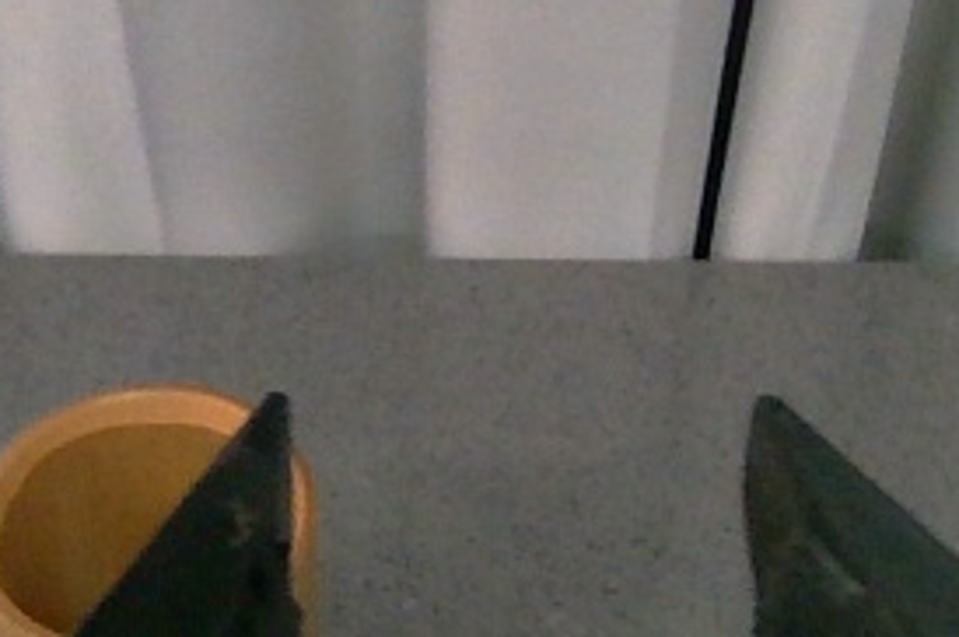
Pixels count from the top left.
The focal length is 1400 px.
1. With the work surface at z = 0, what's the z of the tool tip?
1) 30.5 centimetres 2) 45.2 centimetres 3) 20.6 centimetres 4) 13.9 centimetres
1)
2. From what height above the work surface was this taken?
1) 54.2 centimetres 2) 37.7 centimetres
2)
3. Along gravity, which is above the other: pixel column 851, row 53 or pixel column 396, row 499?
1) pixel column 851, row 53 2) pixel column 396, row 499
1)
